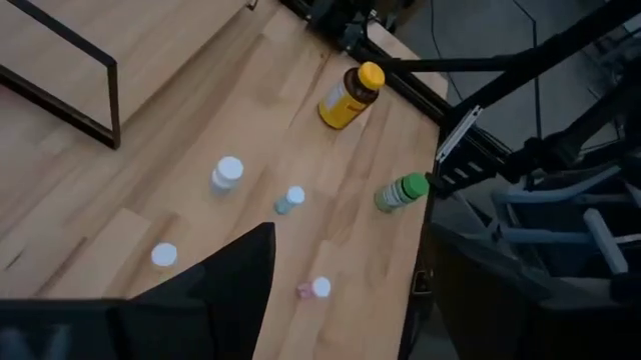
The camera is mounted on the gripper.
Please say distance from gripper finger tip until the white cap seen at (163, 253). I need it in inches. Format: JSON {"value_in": 12.4}
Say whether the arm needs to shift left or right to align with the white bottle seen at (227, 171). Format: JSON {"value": "left"}
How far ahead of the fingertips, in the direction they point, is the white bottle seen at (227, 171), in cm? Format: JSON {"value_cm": 30.8}
